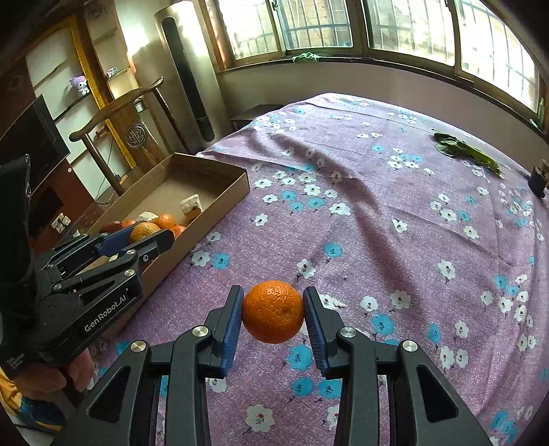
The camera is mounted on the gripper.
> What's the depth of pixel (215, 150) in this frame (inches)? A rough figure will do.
16in or so.
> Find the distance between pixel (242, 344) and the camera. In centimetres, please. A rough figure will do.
Maybe 17cm.
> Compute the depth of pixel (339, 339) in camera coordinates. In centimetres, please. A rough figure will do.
Around 7cm.
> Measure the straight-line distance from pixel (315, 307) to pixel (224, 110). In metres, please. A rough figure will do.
2.11m
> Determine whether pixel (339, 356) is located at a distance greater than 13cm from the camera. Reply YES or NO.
NO.
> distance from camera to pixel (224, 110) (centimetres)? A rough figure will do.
Around 173cm.
